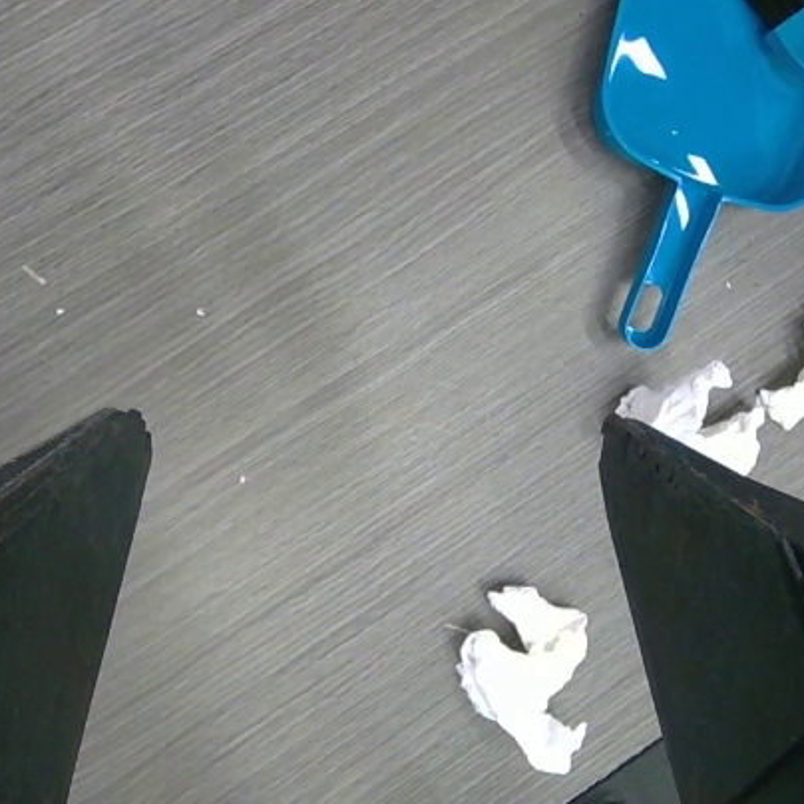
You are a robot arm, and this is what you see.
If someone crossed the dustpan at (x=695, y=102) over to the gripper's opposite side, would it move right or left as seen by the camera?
Left.
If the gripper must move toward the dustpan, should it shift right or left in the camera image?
Right.
